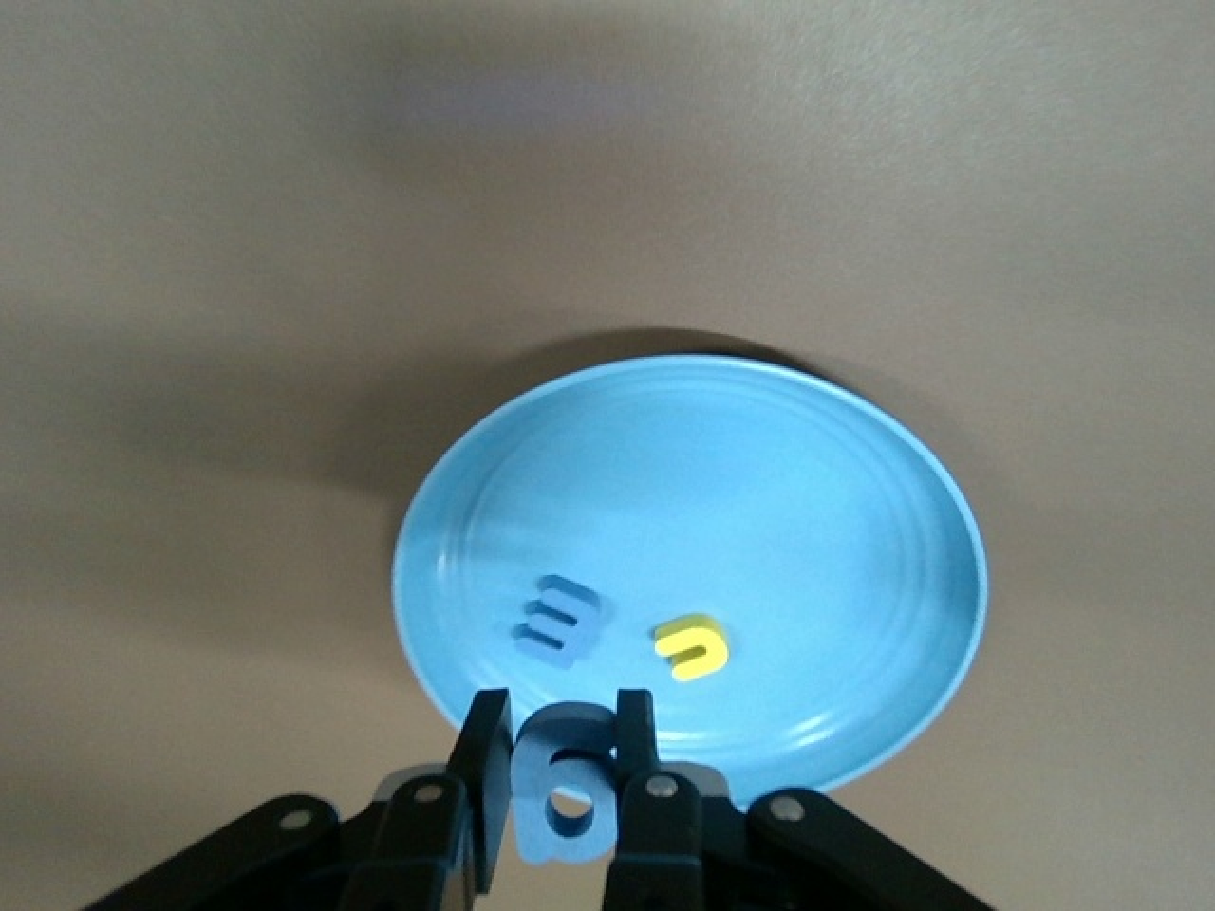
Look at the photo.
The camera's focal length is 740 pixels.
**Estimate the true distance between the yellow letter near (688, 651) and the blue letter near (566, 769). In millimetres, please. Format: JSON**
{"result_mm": 135}

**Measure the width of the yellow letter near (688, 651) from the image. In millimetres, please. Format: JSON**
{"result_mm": 24}

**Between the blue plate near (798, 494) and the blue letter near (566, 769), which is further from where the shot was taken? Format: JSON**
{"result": "blue plate"}

